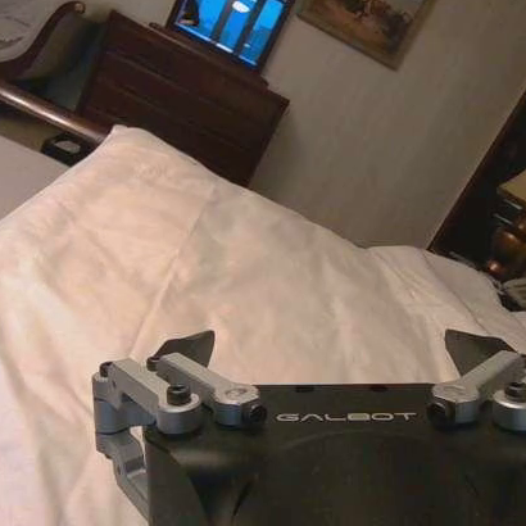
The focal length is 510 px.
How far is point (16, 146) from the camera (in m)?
1.58
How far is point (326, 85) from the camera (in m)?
3.63
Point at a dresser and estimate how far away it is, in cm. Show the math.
Pixel: (177, 103)
Edge pixels: (93, 59), (272, 135)
Apparent span = sqrt((272 - 93)^2 + (135 - 59)^2) = 194 px
Real span ≈ 113.9 cm
Depth = focal length * real span / apparent span = 510 * 113.9 / 194 = 299.4 cm
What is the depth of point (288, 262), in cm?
132.0
